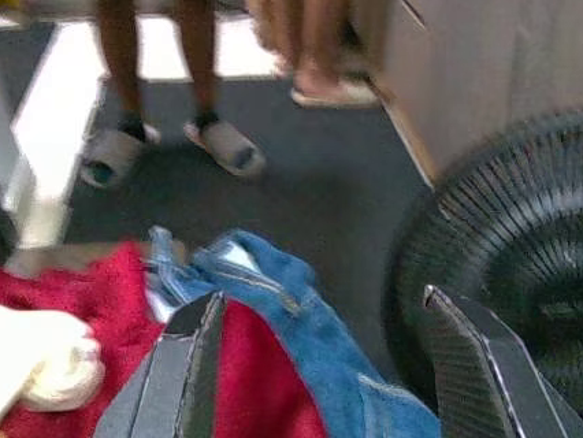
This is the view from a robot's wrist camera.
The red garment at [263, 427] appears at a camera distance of 20.2 cm.
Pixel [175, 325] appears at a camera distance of 9.2 cm.
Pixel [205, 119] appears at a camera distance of 137.3 cm.
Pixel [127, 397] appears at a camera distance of 7.6 cm.
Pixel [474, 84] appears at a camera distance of 111.5 cm.
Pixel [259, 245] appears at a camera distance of 34.1 cm.
